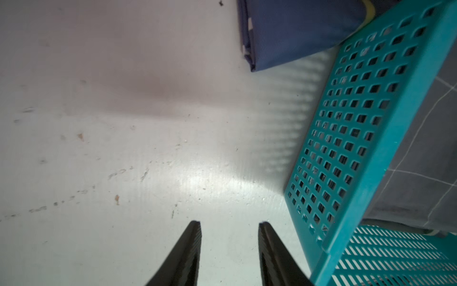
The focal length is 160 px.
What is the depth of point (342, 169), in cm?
13.2
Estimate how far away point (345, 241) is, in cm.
12.5
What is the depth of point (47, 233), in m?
0.146
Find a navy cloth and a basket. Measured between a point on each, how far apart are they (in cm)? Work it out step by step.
Navy cloth: pixel (294, 29), depth ≈ 14.1 cm
Basket: pixel (391, 58), depth ≈ 11.8 cm
Gap in the image plane ≈ 7.1 cm
Depth gap = 14.1 - 11.8 = 2.3 cm
Total distance = sqrt(gap in the image plane^2 + depth gap^2) = sqrt(7.1^2 + 2.3^2) = 7.5 cm
